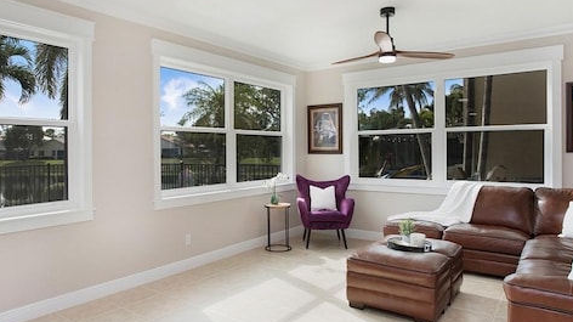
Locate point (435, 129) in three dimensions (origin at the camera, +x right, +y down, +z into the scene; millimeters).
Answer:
(1997, -434, 5673)

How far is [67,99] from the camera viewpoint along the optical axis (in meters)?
3.43

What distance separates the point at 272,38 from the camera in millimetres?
4915

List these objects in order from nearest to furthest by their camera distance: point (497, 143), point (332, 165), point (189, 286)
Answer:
point (189, 286), point (497, 143), point (332, 165)

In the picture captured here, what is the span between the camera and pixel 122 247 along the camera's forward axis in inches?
148

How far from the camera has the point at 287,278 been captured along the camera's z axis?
4.20 metres

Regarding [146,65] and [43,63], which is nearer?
[43,63]

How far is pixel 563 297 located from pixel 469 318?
1064 mm

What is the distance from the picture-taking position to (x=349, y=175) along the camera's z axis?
242 inches

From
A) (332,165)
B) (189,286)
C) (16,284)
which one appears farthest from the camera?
(332,165)

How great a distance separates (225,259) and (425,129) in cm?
323

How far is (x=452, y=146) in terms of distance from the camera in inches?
220

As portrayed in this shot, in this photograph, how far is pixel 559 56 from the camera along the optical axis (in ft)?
15.8

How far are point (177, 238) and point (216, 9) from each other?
7.94ft

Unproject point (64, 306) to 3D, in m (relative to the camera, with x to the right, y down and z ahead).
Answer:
(-1.86, 1.22, 3.29)

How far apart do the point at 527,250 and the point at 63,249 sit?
13.1ft

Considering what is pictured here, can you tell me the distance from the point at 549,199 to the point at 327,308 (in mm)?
2815

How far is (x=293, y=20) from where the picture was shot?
424 centimetres

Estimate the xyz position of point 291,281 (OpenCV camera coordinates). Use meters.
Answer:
(0.04, 1.21, 4.14)

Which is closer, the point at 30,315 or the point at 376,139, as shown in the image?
the point at 30,315

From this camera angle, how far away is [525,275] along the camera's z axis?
2.61 metres

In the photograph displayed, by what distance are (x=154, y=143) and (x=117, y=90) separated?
0.66 m

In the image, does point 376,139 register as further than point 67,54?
Yes
